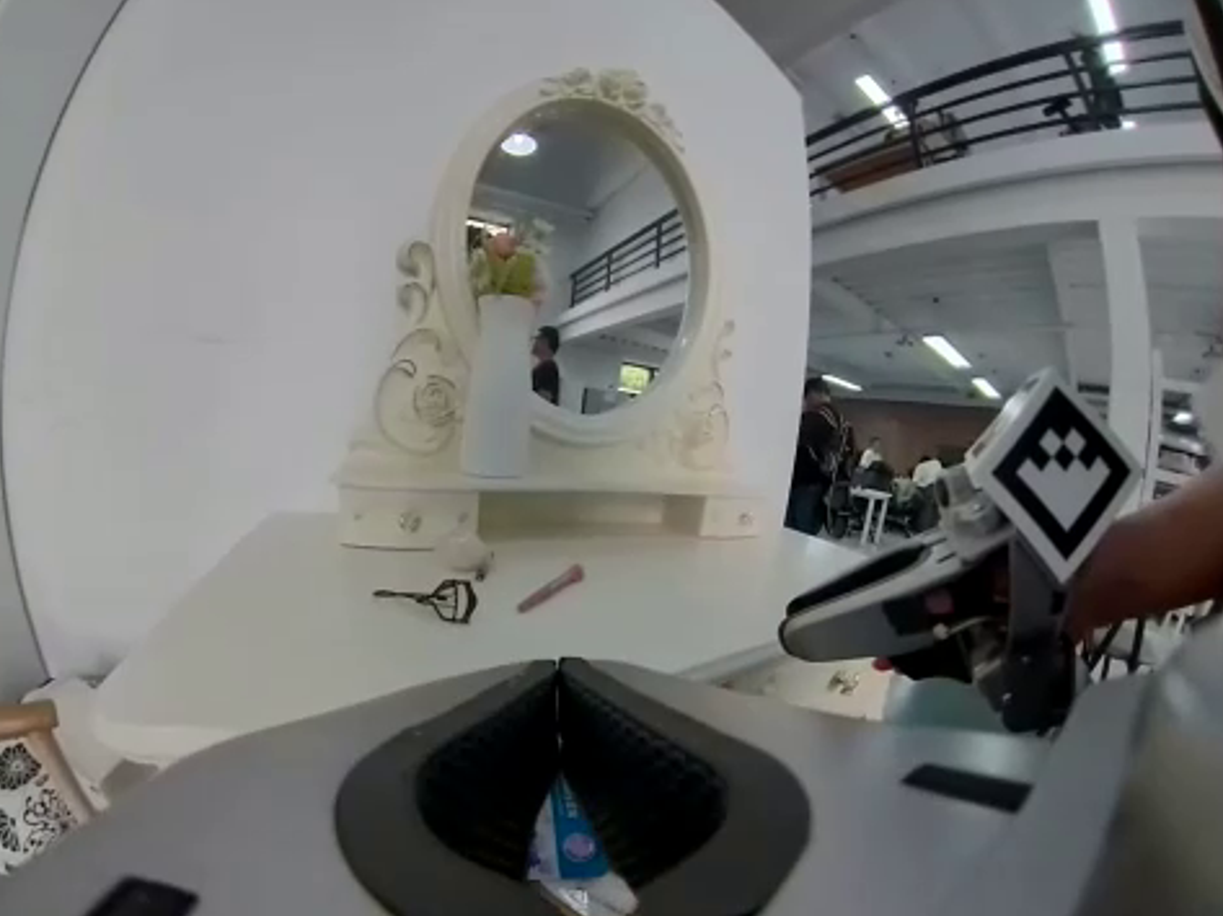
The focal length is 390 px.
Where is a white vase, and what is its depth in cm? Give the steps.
Position in the image: (495, 448)
Edges: (493, 477), (502, 296)
Apparent size = sqrt((502 - 493)^2 + (477 - 296)^2) = 181 px
Physical size: about 23.6 cm
Depth = focal length * physical size / apparent size = 390 * 23.6 / 181 = 50.9 cm
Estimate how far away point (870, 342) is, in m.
3.753
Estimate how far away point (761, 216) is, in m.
0.737
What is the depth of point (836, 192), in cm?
240.0
